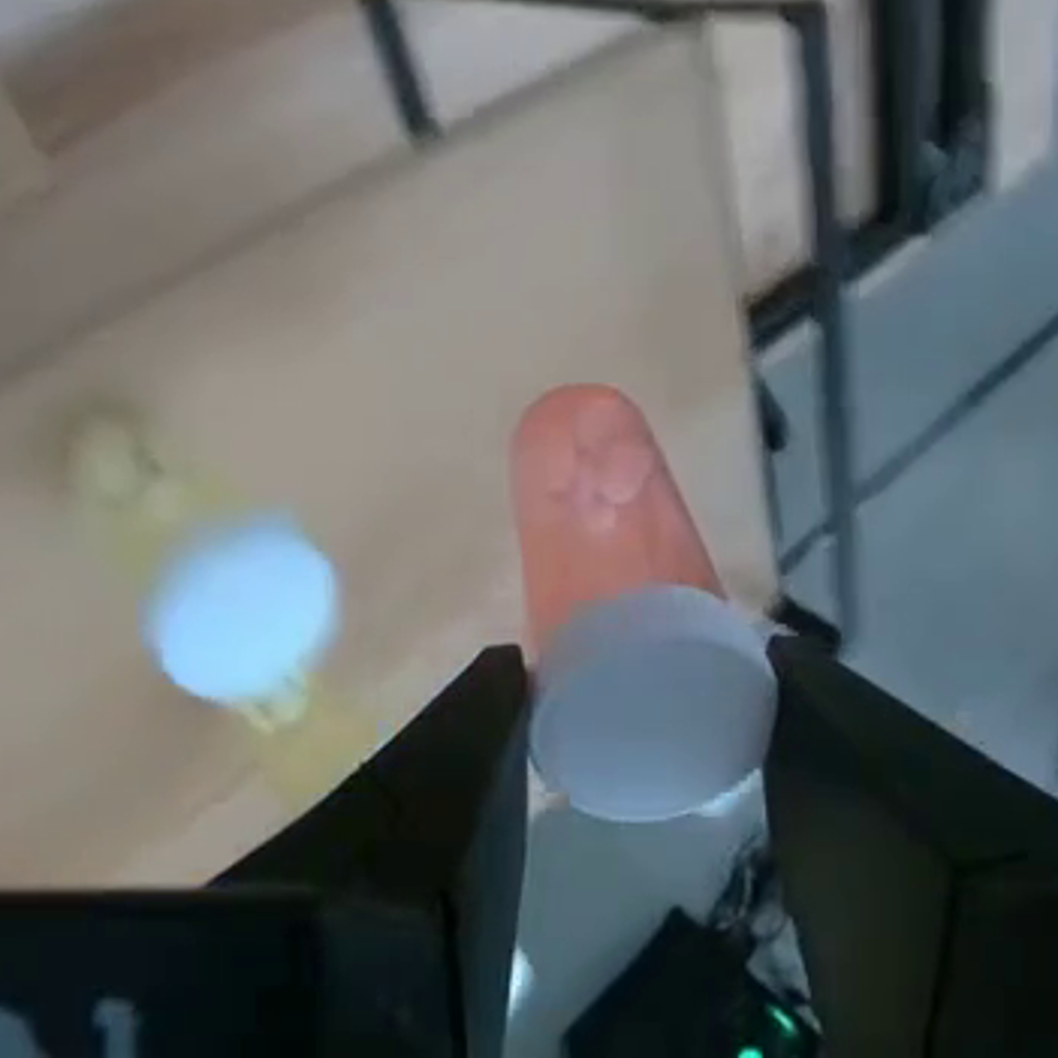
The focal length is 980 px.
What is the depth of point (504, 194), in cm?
20.4
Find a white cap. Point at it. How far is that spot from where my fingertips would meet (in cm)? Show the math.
Where the fingertips would meet: pixel (626, 684), depth ~ 10.9 cm
White cap: pixel (242, 607), depth ~ 13.1 cm
Forward = object depth - fingertip depth = 13.1 - 10.9 = 2.2 cm
Right of the fingertips ~ -4.9 cm
Down from the fingertips ~ -0.7 cm
Straight-line distance = sqrt(forward**2 + right**2 + down**2) = sqrt(2.2**2 + (-4.9)**2 + (-0.7)**2) = 5.4 cm
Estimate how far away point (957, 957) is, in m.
0.063
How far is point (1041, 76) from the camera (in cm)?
58.2
